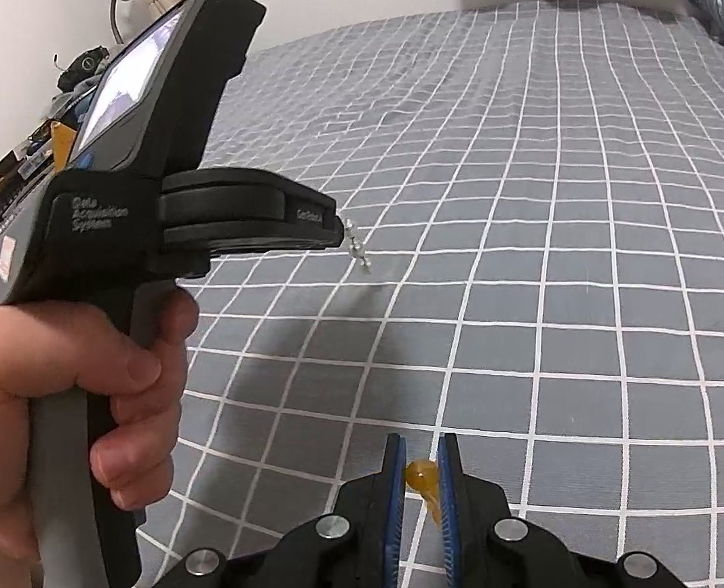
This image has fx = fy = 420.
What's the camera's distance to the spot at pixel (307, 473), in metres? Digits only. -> 0.217
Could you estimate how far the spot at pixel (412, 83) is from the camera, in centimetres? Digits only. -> 68.1
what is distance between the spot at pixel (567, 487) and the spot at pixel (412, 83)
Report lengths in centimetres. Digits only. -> 70.0
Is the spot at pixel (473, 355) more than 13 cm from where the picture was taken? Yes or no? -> yes
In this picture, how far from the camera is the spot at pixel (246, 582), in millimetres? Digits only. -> 59
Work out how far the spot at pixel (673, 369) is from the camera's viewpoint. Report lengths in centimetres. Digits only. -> 18.3
